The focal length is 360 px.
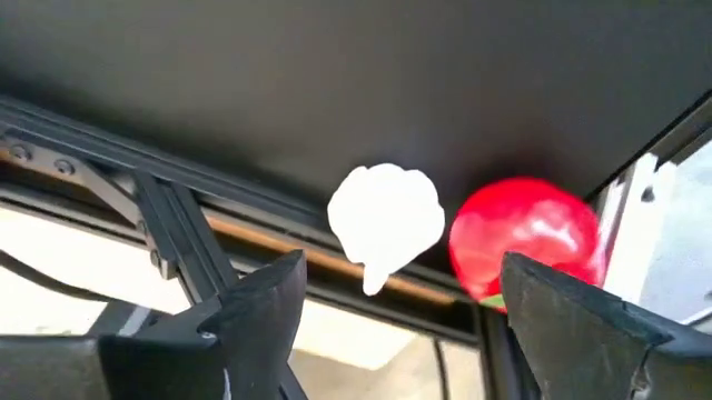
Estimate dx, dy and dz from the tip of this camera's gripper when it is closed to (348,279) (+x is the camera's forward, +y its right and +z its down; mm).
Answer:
(147, -18, 35)

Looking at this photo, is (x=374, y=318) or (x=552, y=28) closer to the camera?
(x=552, y=28)

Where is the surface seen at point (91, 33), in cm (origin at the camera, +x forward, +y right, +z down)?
(16.6, -12.5, -7.9)

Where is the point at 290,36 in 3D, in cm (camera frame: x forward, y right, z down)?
(15.7, -3.0, -7.4)

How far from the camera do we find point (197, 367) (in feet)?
0.187

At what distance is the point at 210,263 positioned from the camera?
167mm

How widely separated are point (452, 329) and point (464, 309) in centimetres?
1.8

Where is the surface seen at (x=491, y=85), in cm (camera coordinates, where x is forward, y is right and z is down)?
(16.2, 5.9, -5.4)

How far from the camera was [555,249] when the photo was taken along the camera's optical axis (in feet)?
0.497

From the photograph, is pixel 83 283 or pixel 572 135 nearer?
pixel 572 135

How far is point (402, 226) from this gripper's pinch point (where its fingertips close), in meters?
0.068

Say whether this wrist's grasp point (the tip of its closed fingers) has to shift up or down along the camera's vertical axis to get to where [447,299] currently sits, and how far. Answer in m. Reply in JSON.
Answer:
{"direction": "down", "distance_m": 0.050}

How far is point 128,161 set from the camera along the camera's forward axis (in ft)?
0.631

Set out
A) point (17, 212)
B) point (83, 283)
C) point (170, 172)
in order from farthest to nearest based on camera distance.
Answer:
point (83, 283) > point (17, 212) > point (170, 172)

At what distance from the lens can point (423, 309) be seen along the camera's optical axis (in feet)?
0.863

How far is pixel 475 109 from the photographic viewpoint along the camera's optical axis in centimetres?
17.0

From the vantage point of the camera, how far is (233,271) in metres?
0.169

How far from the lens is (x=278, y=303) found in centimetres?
8.9

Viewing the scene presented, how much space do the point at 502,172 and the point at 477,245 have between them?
50 millimetres

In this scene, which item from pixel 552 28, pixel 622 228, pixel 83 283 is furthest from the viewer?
pixel 83 283

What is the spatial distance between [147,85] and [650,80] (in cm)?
23.4

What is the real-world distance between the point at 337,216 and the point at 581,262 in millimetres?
113

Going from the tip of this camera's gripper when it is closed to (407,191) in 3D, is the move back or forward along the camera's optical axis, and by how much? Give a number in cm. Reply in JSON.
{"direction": "forward", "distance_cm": 7.1}

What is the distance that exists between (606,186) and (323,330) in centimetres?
24.0

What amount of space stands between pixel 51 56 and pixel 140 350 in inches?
7.96

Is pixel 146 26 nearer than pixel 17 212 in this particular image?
Yes

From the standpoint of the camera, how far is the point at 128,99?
0.188 m
